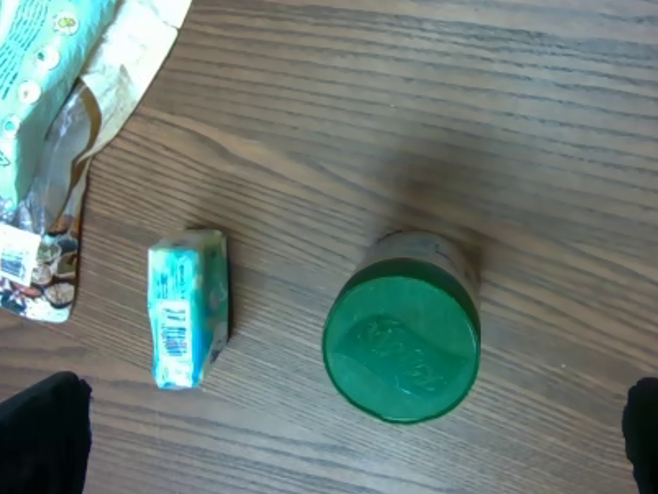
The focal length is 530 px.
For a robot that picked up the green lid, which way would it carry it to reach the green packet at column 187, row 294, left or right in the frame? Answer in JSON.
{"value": "left"}
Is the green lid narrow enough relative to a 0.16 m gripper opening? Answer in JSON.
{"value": true}
